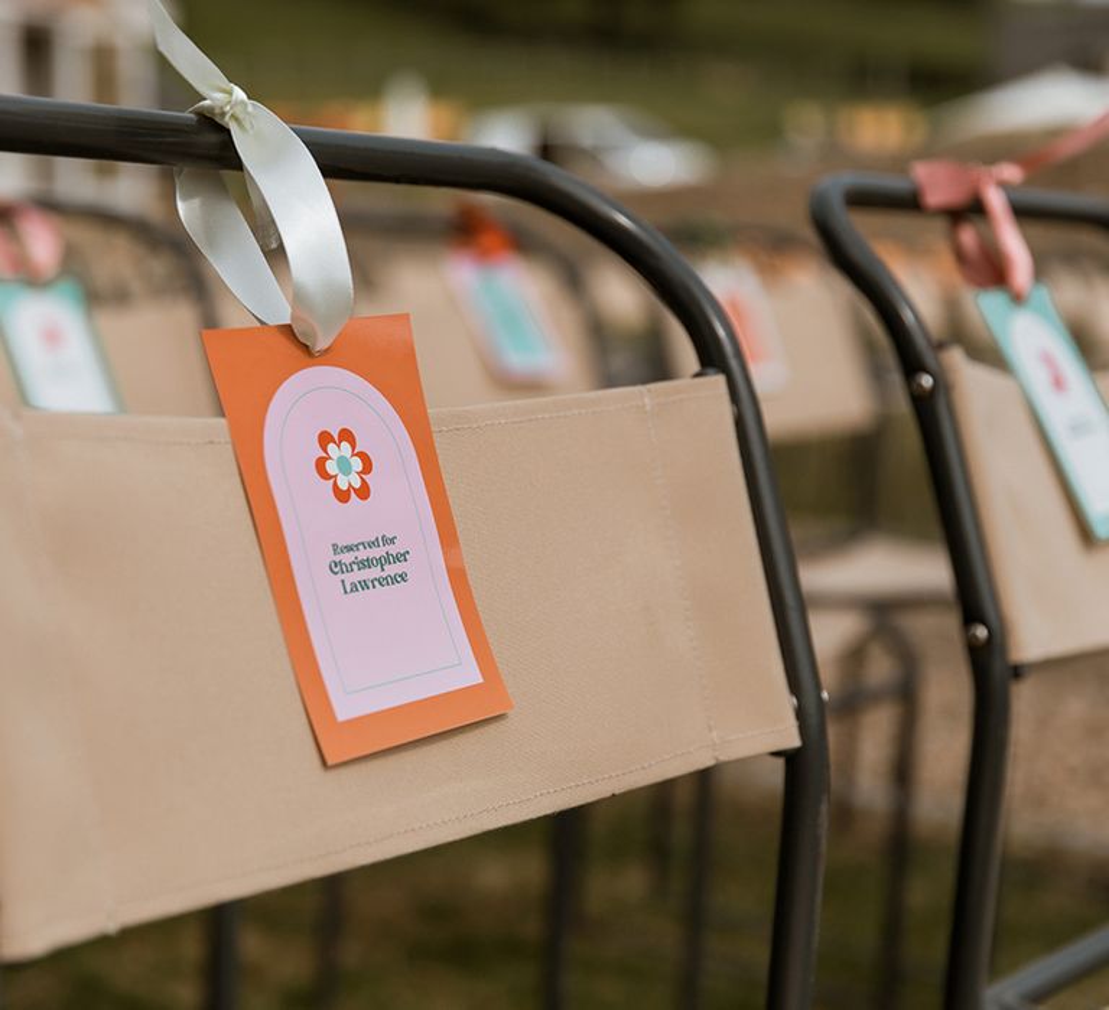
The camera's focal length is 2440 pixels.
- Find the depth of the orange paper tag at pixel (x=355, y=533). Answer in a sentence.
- The z-distance from the camera to the orange paper tag at pixel (x=355, y=533) is 0.929 meters.
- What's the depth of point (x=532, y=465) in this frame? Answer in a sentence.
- Point (x=532, y=465) is at a depth of 0.975 meters.
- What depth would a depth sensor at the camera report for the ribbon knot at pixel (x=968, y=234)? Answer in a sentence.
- In this image, the depth of the ribbon knot at pixel (x=968, y=234) is roughly 1.148 meters.
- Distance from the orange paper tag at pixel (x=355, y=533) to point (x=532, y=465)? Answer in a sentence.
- The straight-line distance between point (x=532, y=465) and the orange paper tag at pixel (x=355, y=533) is 0.085 meters.
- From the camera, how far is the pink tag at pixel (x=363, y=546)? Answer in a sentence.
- Relative to the camera, the pink tag at pixel (x=363, y=546) sits at a depth of 0.931 meters.
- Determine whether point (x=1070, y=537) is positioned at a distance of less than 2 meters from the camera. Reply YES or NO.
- YES
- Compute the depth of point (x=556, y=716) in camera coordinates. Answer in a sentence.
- The image puts point (x=556, y=716) at a depth of 0.970 meters.
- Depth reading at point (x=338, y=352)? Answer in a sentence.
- From the viewpoint of this photo, point (x=338, y=352) is 0.934 meters away.
